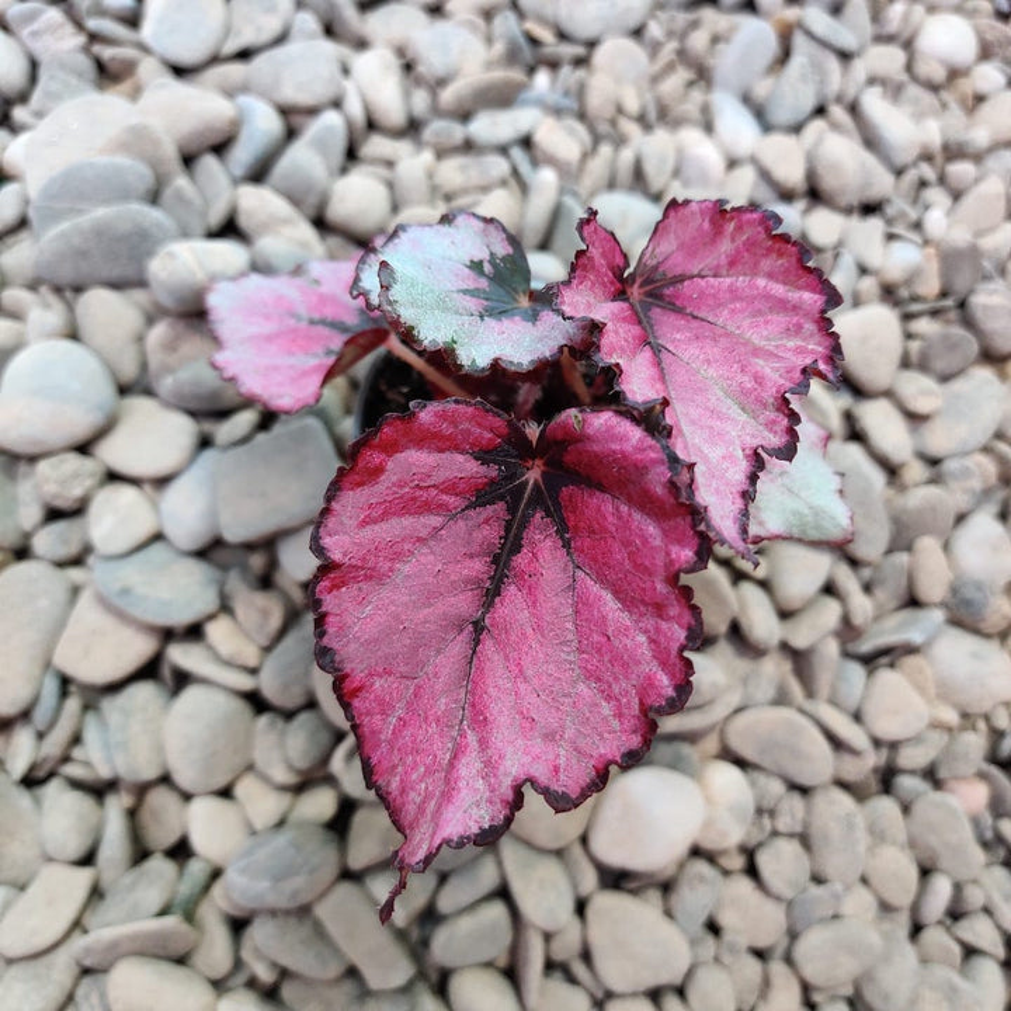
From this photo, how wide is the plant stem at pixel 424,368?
around 0.004 meters
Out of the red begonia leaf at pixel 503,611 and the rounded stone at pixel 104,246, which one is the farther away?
the rounded stone
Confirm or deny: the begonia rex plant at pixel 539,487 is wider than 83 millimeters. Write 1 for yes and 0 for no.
1
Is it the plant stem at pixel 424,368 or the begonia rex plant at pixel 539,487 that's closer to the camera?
the begonia rex plant
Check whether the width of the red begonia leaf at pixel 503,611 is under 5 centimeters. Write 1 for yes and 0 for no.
0
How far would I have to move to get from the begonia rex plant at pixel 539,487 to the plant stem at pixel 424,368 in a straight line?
around 0.071 meters
